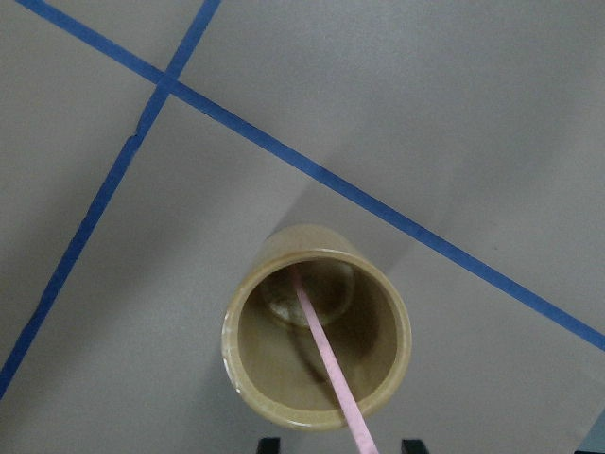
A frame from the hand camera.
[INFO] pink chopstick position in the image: [327, 359]
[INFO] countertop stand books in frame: no
